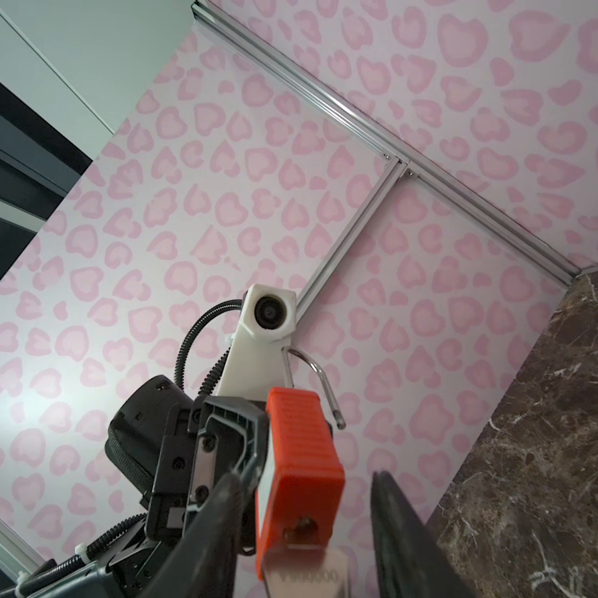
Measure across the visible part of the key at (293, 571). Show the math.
Physical size ≈ 2.5 cm
Edge pixels: (262, 571), (349, 571)
Size in the image = 349 - 262 = 87 px
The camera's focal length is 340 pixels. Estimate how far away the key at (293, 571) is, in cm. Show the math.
Depth = focal length * physical size / size in the image = 340 * 2.5 / 87 = 9.8 cm
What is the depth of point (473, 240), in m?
0.702
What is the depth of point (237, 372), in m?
0.221
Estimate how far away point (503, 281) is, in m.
0.691
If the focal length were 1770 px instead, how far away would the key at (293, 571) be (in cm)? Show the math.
Depth = focal length * physical size / size in the image = 1770 * 2.5 / 87 = 50.9 cm
